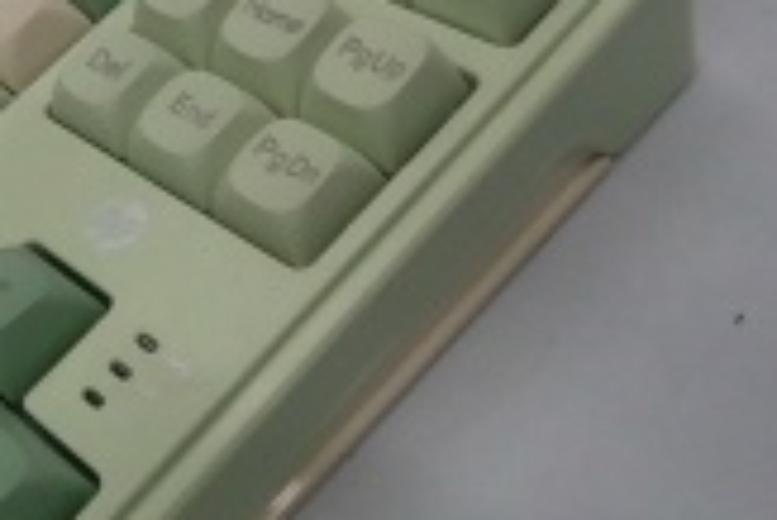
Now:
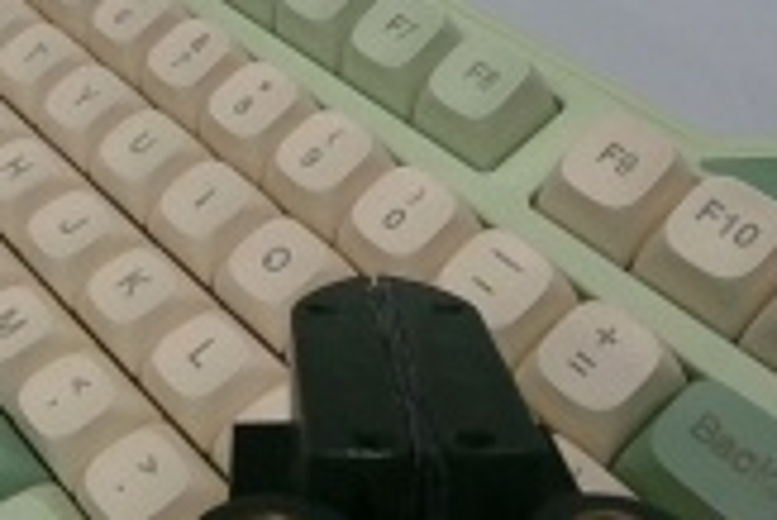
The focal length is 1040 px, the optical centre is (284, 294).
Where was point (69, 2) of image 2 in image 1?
out of view
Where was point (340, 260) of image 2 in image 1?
out of view
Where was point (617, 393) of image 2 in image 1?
out of view
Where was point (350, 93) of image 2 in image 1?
out of view
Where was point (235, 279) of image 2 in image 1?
out of view
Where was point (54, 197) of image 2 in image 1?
out of view
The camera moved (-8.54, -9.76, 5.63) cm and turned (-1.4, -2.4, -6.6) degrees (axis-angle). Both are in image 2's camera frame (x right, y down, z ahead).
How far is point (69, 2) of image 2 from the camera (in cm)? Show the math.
Same point in image 1: out of view, so can't triangulate
Depth ≈ 20.9 cm
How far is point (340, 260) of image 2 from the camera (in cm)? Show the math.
Same point in image 1: out of view, so can't triangulate
Depth ≈ 16.2 cm
